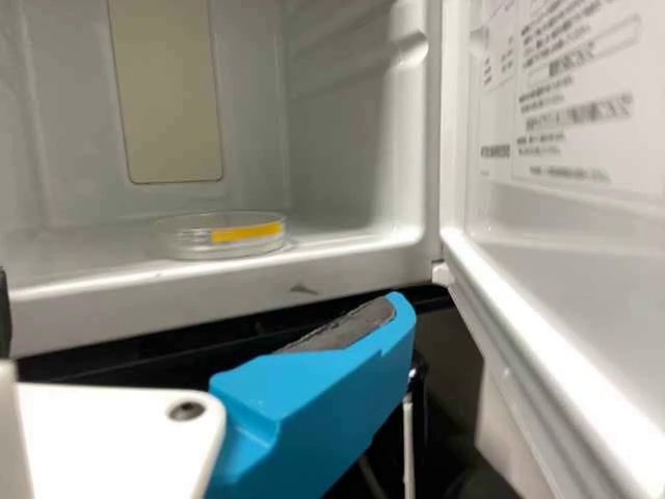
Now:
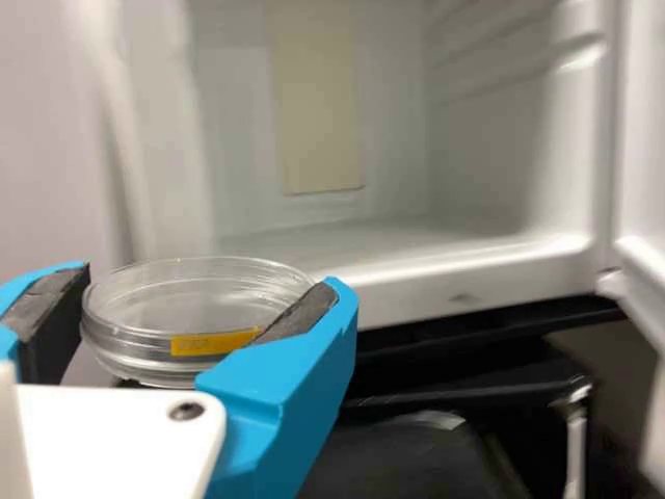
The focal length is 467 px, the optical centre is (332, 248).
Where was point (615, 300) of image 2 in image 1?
[447, 289]
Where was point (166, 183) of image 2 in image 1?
out of view
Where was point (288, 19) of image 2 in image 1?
out of view
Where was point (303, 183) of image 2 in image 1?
[154, 173]
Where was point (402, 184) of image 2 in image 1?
[263, 178]
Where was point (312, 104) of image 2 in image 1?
[162, 88]
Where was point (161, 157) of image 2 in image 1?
out of view
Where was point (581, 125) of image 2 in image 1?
[413, 122]
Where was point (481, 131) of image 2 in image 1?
[334, 126]
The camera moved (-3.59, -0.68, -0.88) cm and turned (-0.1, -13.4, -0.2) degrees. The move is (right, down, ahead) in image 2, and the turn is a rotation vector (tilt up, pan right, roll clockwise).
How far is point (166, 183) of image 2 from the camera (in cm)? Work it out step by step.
Match in image 1: out of view, so can't triangulate
Depth ≈ 26.1 cm
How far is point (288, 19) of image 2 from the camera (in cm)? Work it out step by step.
Match in image 1: out of view, so can't triangulate
Depth ≈ 50.5 cm
